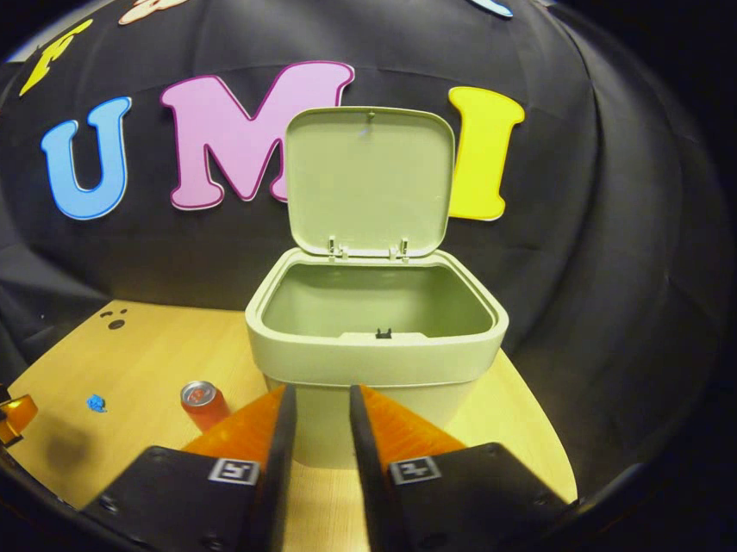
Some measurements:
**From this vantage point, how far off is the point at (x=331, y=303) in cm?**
about 35.4 cm

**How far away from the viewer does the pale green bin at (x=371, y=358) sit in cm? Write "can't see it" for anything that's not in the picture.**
about 16.1 cm

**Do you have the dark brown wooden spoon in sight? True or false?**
false

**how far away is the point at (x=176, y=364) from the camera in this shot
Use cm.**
about 44.2 cm

